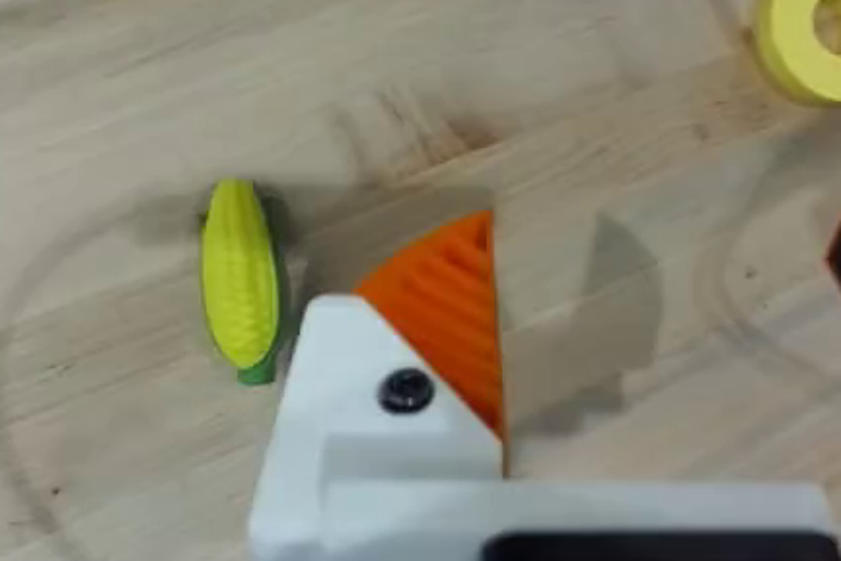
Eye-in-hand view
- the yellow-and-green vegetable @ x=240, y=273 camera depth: 31 centimetres
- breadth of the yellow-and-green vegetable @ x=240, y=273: 3 centimetres
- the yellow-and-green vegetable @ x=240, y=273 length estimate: 9 centimetres
